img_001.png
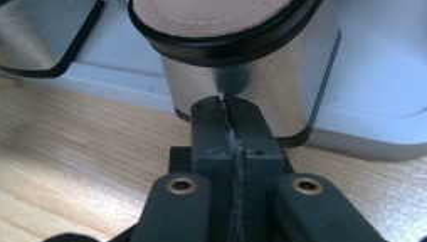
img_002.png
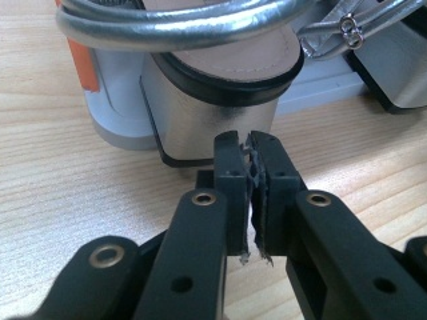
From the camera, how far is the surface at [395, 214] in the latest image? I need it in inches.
5.8 in
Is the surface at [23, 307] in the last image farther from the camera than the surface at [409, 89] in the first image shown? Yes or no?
no
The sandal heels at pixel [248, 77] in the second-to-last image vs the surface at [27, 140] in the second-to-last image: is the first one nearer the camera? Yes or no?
yes
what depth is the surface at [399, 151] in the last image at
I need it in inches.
6.6 in
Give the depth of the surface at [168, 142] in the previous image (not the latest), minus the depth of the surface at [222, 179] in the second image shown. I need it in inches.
2.9 in
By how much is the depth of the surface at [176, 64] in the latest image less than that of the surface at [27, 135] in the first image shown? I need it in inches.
3.2 in
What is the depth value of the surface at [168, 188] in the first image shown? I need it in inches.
2.7 in
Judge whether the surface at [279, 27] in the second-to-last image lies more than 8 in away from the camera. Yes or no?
no
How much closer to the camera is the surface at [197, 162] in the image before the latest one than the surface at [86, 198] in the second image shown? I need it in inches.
2.0 in
